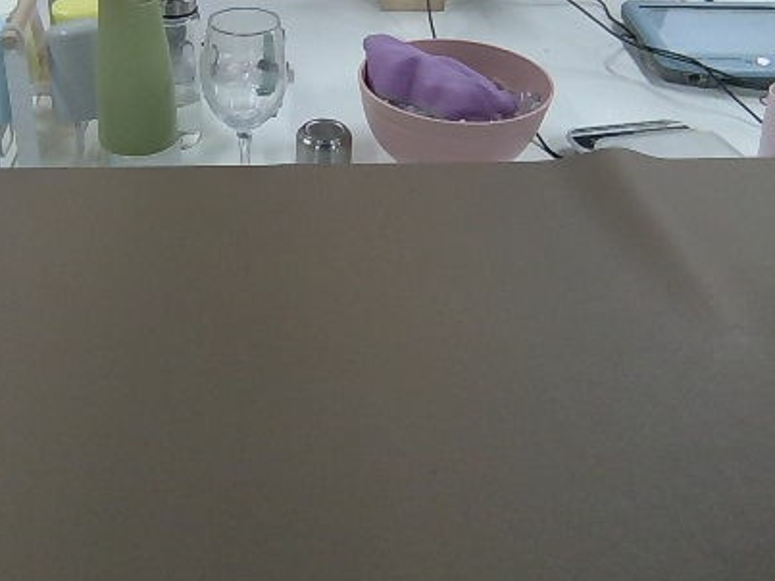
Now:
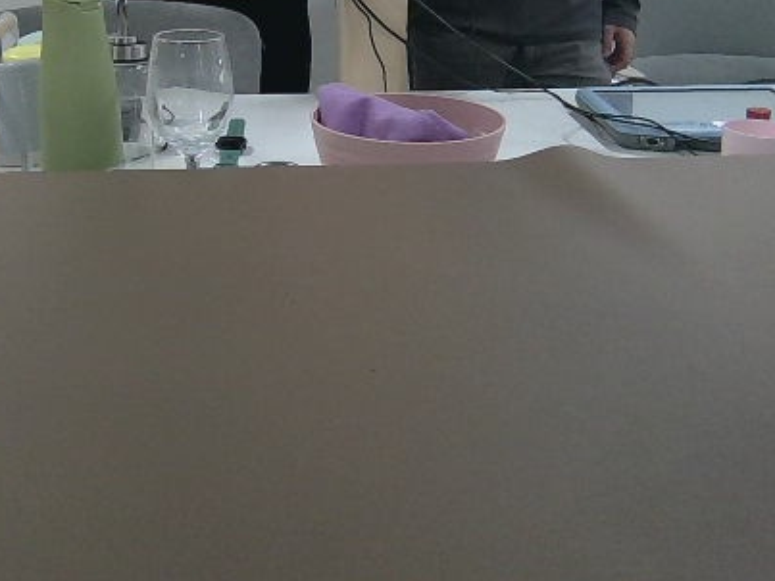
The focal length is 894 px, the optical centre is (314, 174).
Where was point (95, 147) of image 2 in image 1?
[150, 131]
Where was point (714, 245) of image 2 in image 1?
[750, 297]
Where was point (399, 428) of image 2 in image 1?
[456, 545]
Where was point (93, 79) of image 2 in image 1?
[149, 68]
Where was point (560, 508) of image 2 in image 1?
out of view
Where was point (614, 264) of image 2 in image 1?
[654, 322]
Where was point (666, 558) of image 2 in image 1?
out of view
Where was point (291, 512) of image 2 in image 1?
out of view
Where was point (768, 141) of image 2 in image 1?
out of view
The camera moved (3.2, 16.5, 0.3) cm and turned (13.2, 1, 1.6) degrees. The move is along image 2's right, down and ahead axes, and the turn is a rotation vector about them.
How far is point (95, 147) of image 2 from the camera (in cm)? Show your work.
Match in image 1: (150, 131)
Lens distortion: small
Corrected for the turn = (150, 131) rotated by (-13.2, -1, -1.6) degrees = (133, 344)
Disparity in y = 344 - 147 = 197 px
Pixels from centre = 344 - 174 = 170 px
Depth = (focal length × move down - pixels from centre × move ahead) / disparity = (894 × 16.5 - 170 × 0.3) / 197 = (14751 - 51) / 197 = 14700 / 197 = 74.6 cm
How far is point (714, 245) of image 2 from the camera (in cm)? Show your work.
Match in image 1: (750, 297)
Lens distortion: small
Corrected for the turn = (750, 297) rotated by (-13.2, -1, -1.6) degrees = (762, 503)
Disparity in y = 503 - 245 = 258 px
Pixels from centre = 503 - 174 = 329 px
Depth = (focal length × move down - pixels from centre × move ahead) / disparity = (894 × 16.5 - 329 × 0.3) / 258 = (14751 - 98.7) / 258 = 14652.3 / 258 = 56.8 cm
